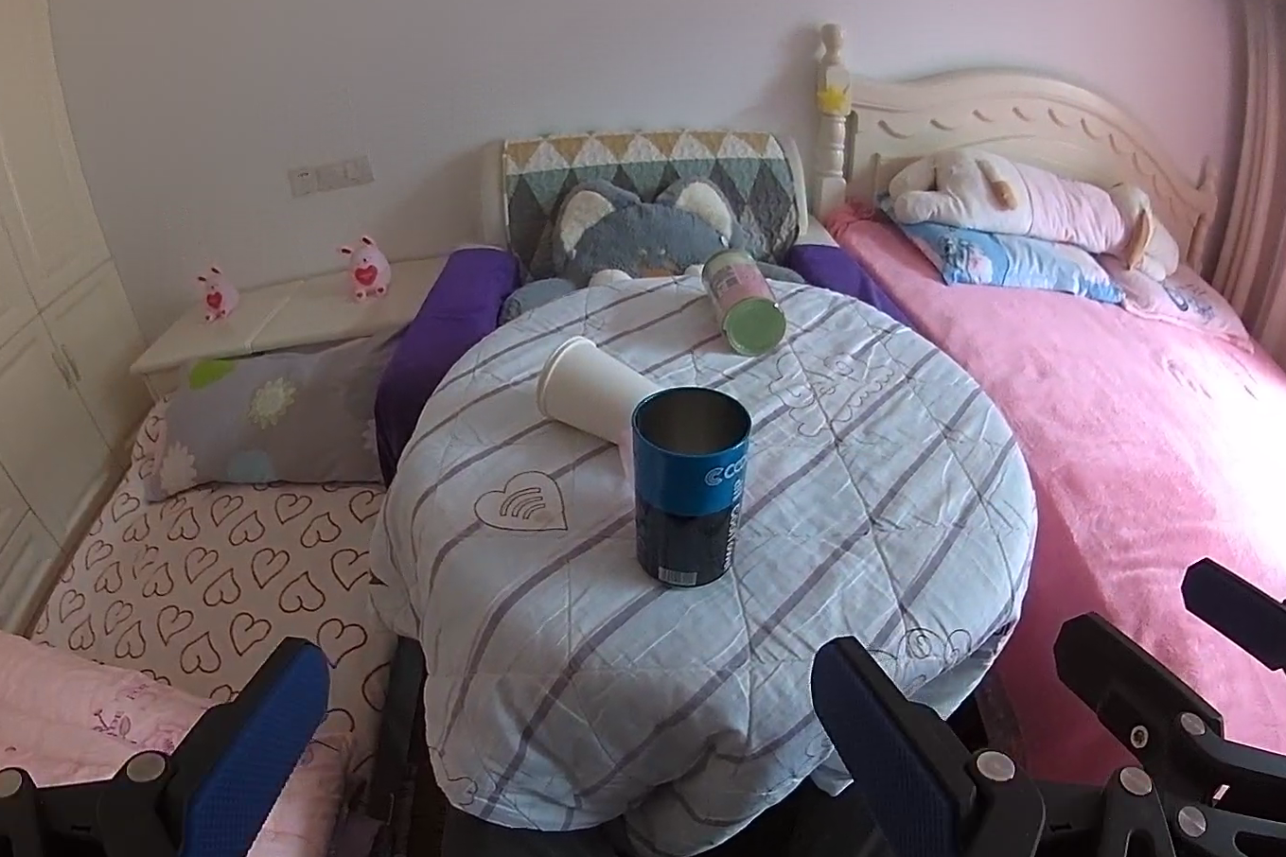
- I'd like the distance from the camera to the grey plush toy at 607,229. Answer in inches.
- 44.9 in
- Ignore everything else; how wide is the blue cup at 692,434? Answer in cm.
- 6.1 cm
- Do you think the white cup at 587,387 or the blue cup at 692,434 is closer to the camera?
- The blue cup
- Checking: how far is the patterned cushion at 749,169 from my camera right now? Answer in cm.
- 117.1 cm
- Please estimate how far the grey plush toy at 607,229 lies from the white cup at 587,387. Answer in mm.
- 826 mm
